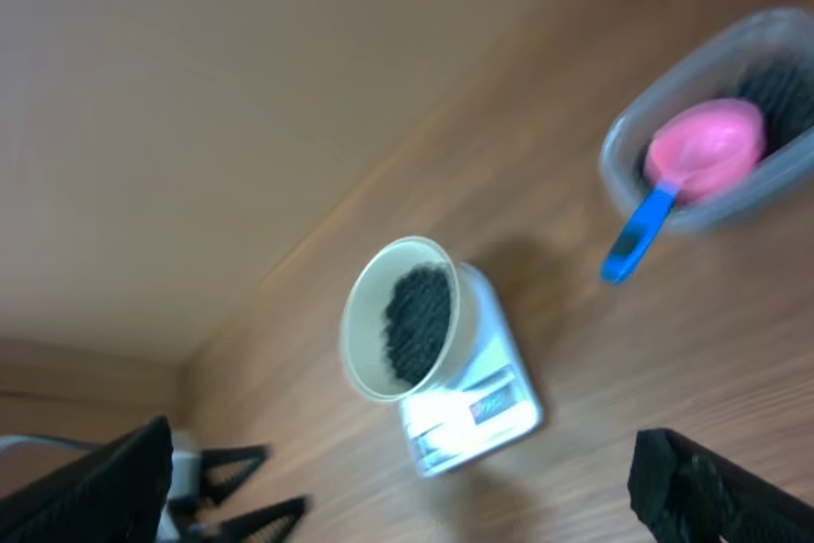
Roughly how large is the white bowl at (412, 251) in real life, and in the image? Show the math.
True size ≈ 16.7 cm
Edge pixels: (409, 237), (409, 394)
Size in pixels = 394 − 237 = 157 px
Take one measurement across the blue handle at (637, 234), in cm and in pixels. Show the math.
True size ≈ 8.7 cm
Edge pixels: (608, 281), (670, 185)
Size in pixels = √((670 − 608)² + (281 − 185)²) = 114 px
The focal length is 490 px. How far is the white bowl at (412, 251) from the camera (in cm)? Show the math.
Depth = focal length × true size / size in pixels = 490 × 16.7 / 157 = 52.1 cm
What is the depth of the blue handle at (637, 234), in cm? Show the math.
Depth = focal length × true size / size in pixels = 490 × 8.7 / 114 = 37.4 cm
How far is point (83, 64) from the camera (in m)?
0.56
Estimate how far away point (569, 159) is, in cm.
52.8
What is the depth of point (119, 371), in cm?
105.4
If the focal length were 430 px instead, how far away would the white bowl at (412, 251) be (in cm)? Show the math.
Depth = focal length × true size / size in pixels = 430 × 16.7 / 157 = 45.7 cm
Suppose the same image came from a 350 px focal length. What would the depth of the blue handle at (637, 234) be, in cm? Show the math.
Depth = focal length × true size / size in pixels = 350 × 8.7 / 114 = 26.7 cm
